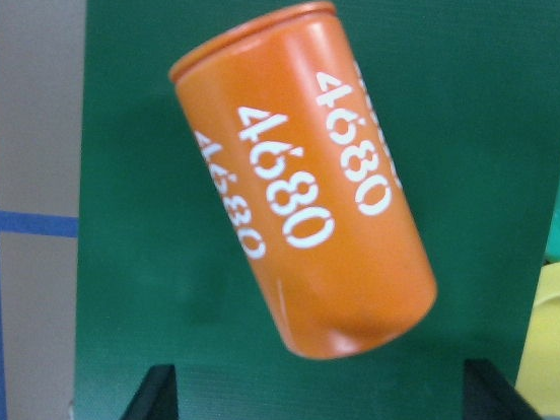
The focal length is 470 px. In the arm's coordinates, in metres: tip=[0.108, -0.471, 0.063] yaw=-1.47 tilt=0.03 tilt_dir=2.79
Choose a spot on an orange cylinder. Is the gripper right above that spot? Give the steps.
Orange cylinder: pixel (272, 93)
Going straight down, the gripper lands at: (316, 372)
Error right in the image: about -0.011 m
Error up in the image: about 0.090 m
Image right, in the arm's axes = (cos(yaw), sin(yaw)) = (cos(-1.47), sin(-1.47)) = (0.101, -0.995)
Image up, in the arm's axes = (-sin(yaw), cos(yaw)) = (0.995, 0.101)
Move = error right * image right + error up * image up = -0.011 * (0.101, -0.995) + 0.090 * (0.995, 0.101) = (0.088, 0.020) m
Goal = tip + move = (0.108, -0.471) + (0.088, 0.020) = (0.196, -0.451) m
Length of the move = sqrt(0.088^2 + 0.020^2) = 0.090 m
Lined up (within 0.02 m)? 0.090 >= 0.02, so no
